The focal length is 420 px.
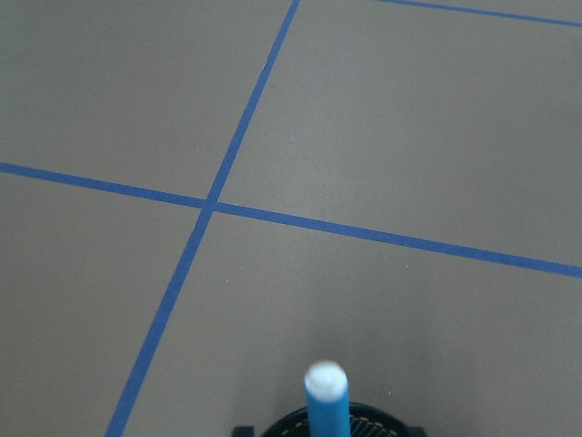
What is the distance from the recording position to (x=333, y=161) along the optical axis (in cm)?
39.7

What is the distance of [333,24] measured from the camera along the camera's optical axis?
1.781ft

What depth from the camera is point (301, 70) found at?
1.577 ft

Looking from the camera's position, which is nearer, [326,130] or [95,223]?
[95,223]

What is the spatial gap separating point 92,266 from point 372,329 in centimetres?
21.7

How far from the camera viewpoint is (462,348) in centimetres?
29.4

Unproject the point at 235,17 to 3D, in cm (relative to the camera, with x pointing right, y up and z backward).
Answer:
(-7.3, 25.9, -54.5)

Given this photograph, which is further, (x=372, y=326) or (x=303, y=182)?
(x=303, y=182)

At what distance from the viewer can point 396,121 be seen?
43.4 centimetres

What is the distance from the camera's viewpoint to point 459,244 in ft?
1.133

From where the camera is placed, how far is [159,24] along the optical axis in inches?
20.88

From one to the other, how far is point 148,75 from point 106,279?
0.837ft

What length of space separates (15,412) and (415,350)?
0.858ft

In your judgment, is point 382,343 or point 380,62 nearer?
point 382,343

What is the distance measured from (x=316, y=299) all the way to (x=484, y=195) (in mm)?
186

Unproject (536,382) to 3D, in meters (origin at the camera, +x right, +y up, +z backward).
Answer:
(0.165, -0.112, -0.281)

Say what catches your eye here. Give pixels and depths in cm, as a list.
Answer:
- blue pen (324,401): 15.0 cm

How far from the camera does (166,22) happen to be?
53.2 cm
